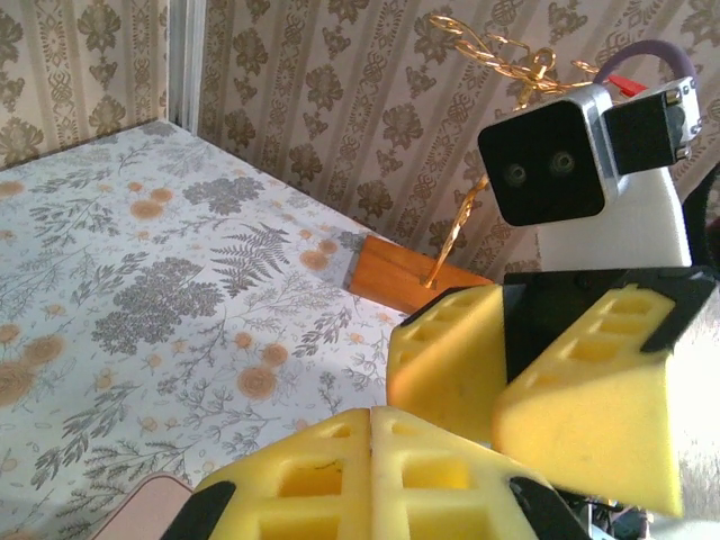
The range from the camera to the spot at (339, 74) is 670 mm.
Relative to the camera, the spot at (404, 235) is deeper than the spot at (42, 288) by 310 mm.
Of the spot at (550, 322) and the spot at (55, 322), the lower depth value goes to the spot at (550, 322).
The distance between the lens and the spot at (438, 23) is 473 mm.
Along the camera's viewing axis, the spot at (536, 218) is 168 mm out.
